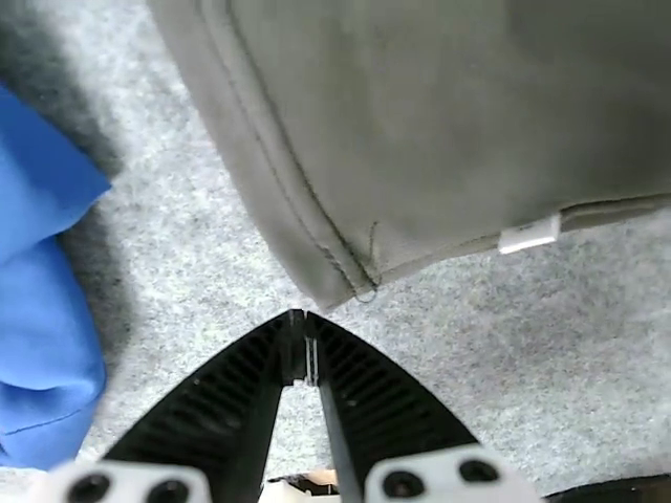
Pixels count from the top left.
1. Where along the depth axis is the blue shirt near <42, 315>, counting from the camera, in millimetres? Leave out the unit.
143
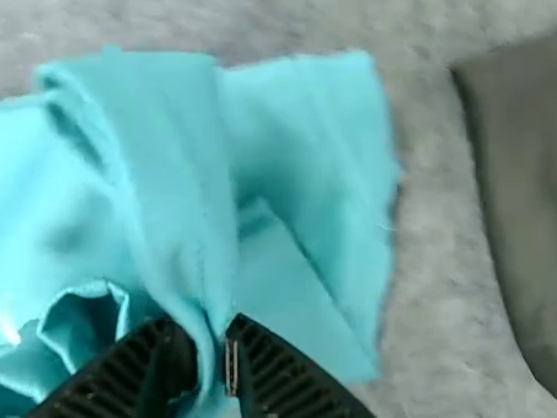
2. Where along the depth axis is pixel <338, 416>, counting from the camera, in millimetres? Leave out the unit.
94
